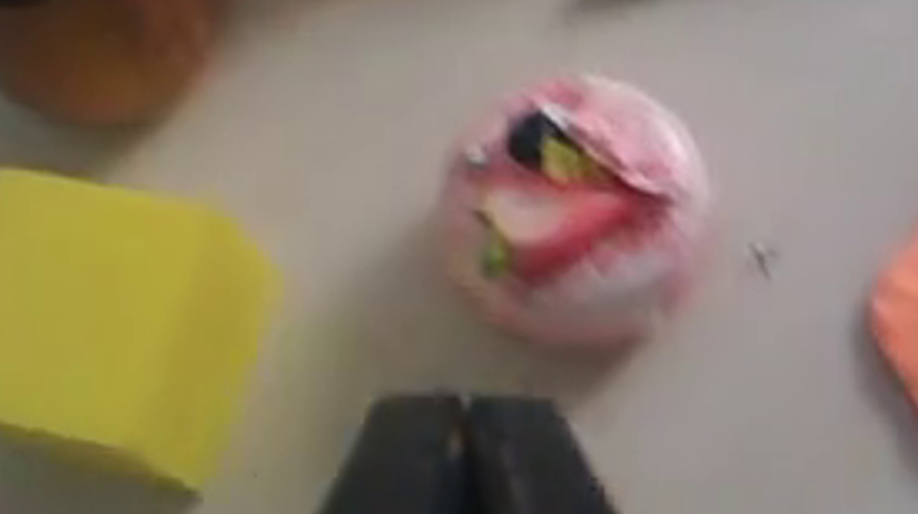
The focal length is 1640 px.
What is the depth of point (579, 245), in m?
0.39
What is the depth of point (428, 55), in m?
0.47
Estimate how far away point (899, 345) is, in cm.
40.5
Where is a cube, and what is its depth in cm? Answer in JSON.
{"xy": [95, 322], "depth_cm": 38.8}
